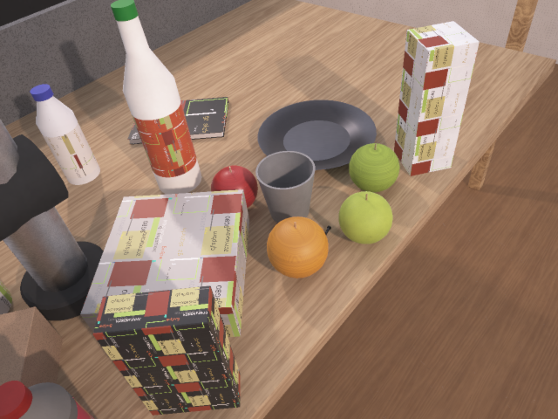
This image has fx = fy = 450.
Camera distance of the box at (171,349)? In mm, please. 406 millimetres.
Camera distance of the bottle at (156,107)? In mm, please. 647 millimetres.
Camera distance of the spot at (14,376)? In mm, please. 470 millimetres.
